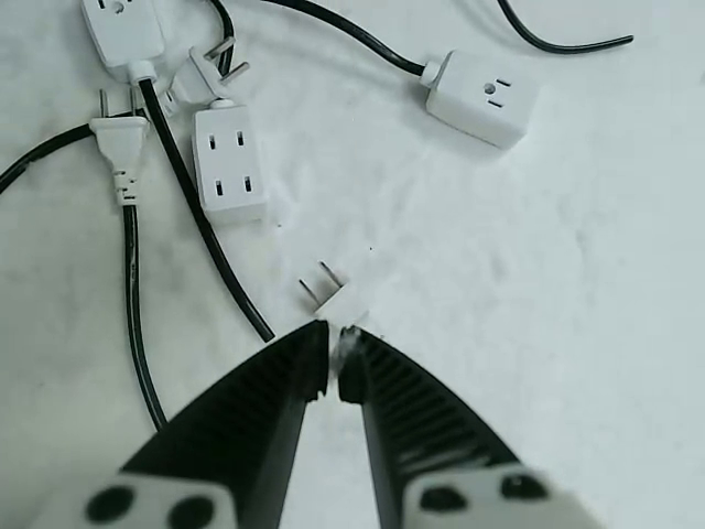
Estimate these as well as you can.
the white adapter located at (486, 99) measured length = 54 mm
